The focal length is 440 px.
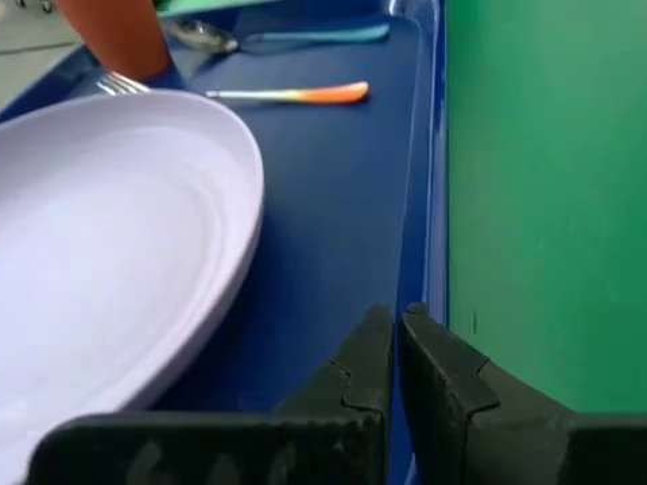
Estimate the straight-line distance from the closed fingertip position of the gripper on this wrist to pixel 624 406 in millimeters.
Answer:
106

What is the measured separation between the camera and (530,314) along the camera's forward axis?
18.0 cm

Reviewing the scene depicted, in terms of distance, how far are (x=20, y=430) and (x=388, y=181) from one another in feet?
0.686

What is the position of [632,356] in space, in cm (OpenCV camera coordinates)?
(11.9, 4.4, 15.9)

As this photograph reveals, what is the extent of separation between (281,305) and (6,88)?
3.249 meters

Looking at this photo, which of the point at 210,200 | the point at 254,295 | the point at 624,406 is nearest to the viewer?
the point at 624,406

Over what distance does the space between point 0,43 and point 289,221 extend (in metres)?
4.018

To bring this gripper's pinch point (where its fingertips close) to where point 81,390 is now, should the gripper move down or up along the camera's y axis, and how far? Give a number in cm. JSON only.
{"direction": "down", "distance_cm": 4.5}

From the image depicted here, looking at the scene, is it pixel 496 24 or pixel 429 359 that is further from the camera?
pixel 496 24

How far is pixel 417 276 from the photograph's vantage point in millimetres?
198

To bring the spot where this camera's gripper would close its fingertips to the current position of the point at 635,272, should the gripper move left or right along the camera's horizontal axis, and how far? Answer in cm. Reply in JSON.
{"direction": "right", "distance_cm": 11.9}

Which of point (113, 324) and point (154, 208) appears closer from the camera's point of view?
point (113, 324)

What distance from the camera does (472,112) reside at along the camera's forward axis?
10.98 inches

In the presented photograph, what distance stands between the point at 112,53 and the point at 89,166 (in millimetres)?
133

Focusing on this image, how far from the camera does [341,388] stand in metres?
0.063

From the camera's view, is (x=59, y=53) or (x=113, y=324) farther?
(x=59, y=53)

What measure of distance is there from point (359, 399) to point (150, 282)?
0.657 ft

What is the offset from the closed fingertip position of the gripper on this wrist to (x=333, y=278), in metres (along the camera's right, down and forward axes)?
(-0.013, -0.003, 0.106)

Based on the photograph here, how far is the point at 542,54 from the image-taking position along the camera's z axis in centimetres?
30.7

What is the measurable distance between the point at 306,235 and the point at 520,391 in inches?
7.16

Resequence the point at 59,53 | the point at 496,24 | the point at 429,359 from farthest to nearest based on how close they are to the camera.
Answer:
1. the point at 59,53
2. the point at 496,24
3. the point at 429,359

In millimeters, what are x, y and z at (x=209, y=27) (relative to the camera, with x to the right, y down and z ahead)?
(-107, -203, 420)

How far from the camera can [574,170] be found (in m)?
0.227

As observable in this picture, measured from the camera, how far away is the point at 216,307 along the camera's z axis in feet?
0.570

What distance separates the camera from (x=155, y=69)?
398mm

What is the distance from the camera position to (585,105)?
0.259 metres

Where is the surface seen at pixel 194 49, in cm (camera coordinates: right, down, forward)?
(-12.2, -18.4, 42.5)
